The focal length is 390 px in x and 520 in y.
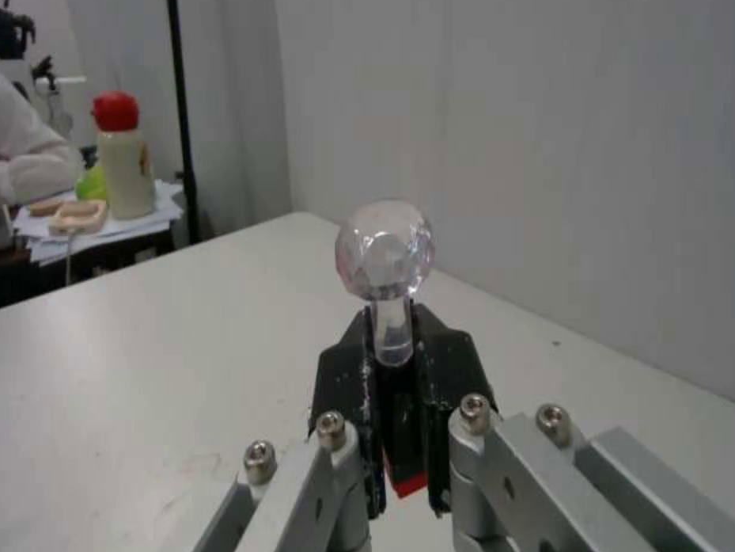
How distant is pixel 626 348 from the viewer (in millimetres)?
350

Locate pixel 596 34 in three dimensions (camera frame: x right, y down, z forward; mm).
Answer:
(188, -149, 310)

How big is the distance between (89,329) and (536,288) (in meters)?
0.479

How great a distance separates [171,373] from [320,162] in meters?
0.370

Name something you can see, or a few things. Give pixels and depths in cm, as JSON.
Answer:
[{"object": "red-capped bottle", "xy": [123, 155], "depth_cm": 77.7}]

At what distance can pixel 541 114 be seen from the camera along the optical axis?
357mm

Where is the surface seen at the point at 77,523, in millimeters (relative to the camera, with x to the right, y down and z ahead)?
(-183, 118, 242)

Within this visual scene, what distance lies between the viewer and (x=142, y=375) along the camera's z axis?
353mm

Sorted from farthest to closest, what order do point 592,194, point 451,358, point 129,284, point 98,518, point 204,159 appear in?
point 204,159
point 129,284
point 592,194
point 98,518
point 451,358

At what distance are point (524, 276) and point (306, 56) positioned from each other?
1.400 feet

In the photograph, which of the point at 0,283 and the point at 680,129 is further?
the point at 0,283

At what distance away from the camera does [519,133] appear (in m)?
0.377

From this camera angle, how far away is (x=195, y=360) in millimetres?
369

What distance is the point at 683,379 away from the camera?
0.321 metres

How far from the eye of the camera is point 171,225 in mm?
822

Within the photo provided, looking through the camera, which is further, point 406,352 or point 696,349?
point 696,349

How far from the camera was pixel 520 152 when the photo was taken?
0.380m

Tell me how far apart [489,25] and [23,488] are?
1.555 feet
